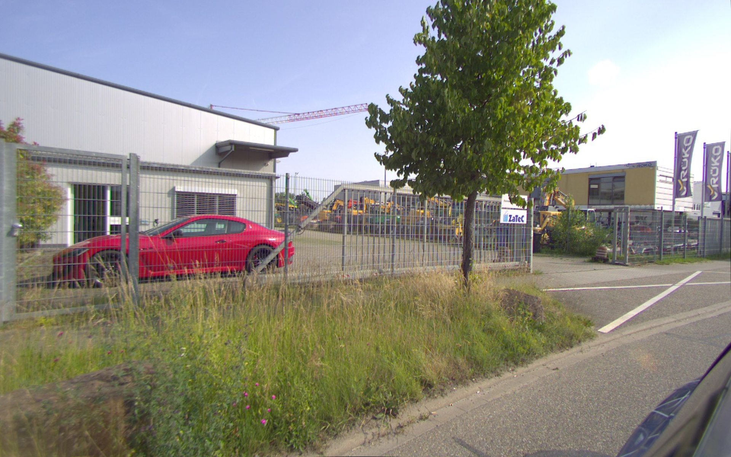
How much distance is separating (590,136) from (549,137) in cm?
73

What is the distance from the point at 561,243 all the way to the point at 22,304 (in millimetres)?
21063

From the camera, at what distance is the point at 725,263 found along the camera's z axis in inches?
630

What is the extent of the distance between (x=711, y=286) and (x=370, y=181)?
30.8ft

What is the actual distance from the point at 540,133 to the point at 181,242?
22.3 ft

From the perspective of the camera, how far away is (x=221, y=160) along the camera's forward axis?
86.6 ft

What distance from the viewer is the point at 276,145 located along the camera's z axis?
24.1 meters

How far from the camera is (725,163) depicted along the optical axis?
19.6 metres

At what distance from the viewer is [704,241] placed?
62.7 feet

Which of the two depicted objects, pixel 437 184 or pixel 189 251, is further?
pixel 189 251

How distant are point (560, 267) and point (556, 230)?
807 centimetres

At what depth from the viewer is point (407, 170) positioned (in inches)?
232

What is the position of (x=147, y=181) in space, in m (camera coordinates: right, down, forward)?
(-7.59, -1.47, 13.50)

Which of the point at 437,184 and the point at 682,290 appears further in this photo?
the point at 682,290

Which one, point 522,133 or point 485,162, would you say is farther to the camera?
point 485,162

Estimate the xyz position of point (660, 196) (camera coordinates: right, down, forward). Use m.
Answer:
(30.18, -2.68, 38.04)

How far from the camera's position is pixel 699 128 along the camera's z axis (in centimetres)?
1747

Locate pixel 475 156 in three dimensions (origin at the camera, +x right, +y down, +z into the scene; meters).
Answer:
(1.47, -0.83, 4.83)

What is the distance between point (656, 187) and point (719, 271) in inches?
1210

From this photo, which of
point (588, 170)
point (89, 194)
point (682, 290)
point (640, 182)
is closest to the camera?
point (682, 290)

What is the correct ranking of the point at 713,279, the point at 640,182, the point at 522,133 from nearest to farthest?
the point at 522,133
the point at 713,279
the point at 640,182

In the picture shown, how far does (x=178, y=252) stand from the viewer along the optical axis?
7.66 m

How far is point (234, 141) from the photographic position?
74.6 ft
